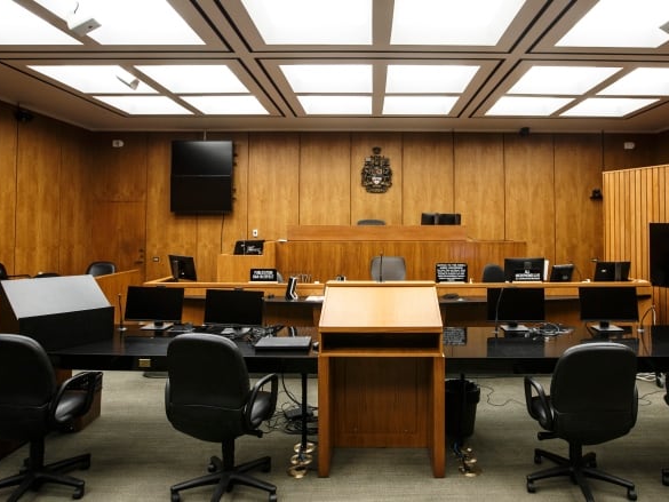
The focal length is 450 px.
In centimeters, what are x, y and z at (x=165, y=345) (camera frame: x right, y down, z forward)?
(-120, 68, 334)

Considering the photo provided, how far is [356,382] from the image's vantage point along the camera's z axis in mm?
3309

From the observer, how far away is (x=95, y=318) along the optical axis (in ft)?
11.7

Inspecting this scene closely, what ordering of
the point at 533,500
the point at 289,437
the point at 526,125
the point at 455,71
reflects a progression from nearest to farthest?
the point at 533,500 < the point at 289,437 < the point at 455,71 < the point at 526,125

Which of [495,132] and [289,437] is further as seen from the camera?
[495,132]

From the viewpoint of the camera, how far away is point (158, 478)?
3.04 m

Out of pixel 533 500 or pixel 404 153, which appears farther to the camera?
pixel 404 153

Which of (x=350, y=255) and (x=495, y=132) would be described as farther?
(x=495, y=132)

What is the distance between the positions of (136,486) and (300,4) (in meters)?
3.96

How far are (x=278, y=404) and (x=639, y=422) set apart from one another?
3.17 metres

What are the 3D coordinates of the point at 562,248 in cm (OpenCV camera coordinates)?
(440, -4, 835)

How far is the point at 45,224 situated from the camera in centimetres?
794

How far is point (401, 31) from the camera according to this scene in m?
4.24

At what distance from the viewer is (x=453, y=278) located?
5253mm

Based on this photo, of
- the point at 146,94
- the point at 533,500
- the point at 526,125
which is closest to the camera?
the point at 533,500

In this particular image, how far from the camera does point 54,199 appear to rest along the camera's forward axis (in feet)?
26.8

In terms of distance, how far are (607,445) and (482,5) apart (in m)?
3.80

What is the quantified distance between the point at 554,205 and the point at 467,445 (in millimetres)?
6406

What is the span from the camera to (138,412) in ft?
13.8

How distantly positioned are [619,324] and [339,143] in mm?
6097

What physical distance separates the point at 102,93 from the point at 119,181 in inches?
113

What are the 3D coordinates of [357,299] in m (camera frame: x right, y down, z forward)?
(0.16, 0.33, 3.09)

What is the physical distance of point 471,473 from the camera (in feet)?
9.46
